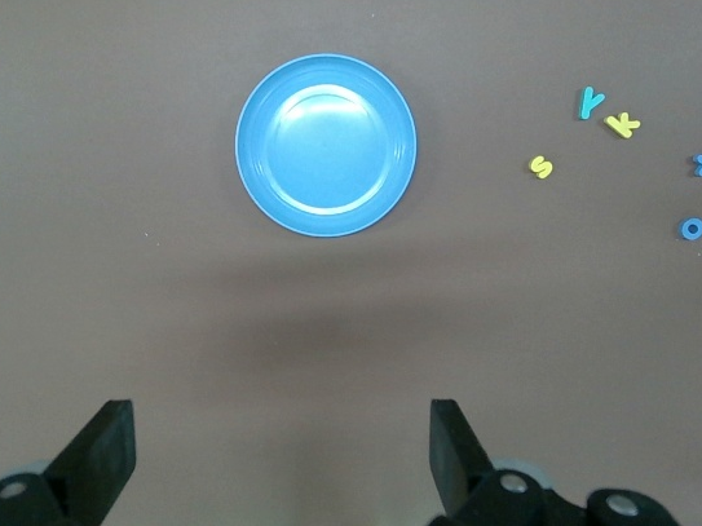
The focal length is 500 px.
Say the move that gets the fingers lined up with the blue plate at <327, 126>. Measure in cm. right by 2.3 centimetres, then up by 13.3 centimetres
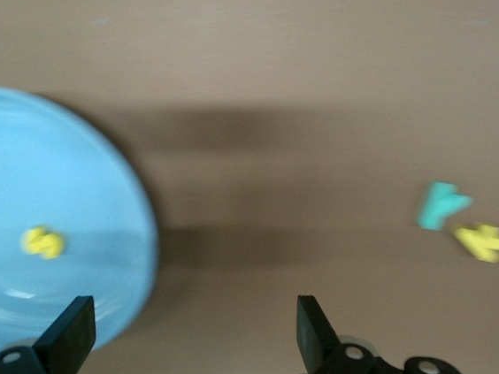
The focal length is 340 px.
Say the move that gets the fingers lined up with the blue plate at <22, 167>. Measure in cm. left by 12.2 centimetres, then up by 6.0 centimetres
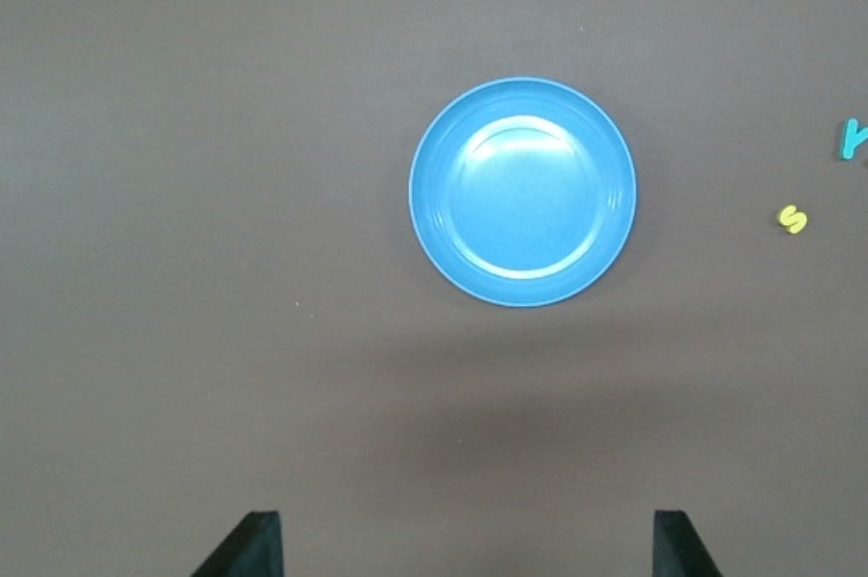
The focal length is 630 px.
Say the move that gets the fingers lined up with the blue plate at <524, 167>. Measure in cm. right by 2.3 centimetres, then up by 13.3 centimetres
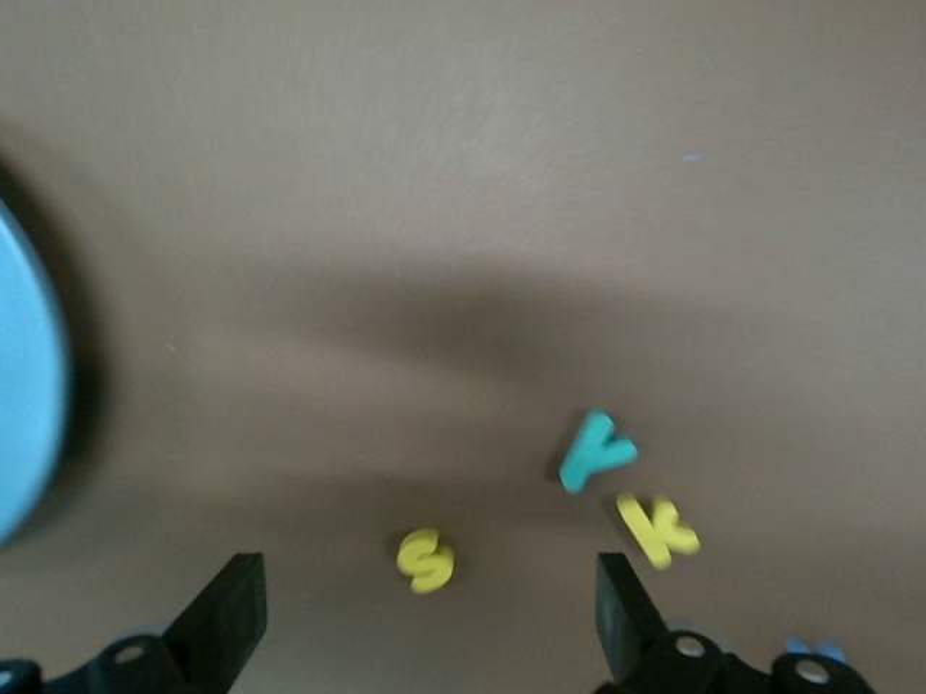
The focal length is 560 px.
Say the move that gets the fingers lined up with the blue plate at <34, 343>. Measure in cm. left by 15.0 centimetres, then up by 6.2 centimetres
